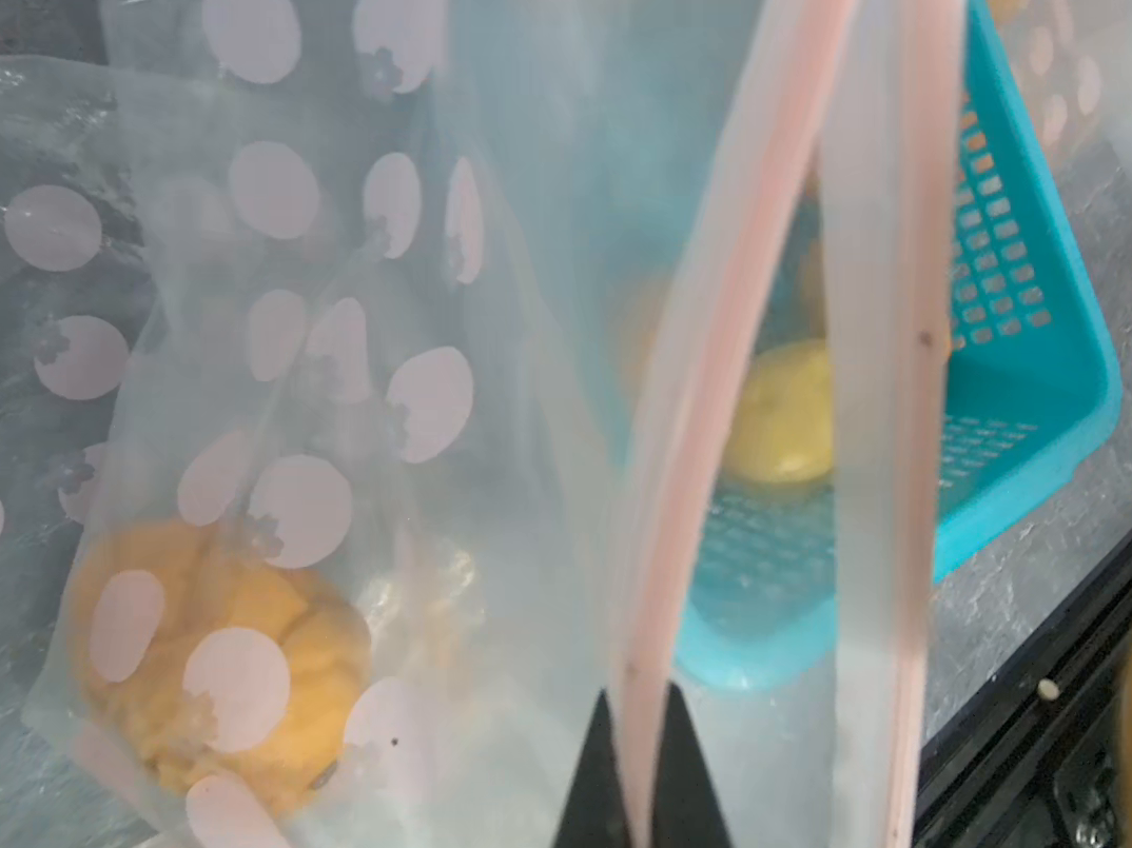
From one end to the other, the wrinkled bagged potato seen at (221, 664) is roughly 9 centimeters.
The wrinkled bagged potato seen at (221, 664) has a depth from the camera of 20 centimeters.
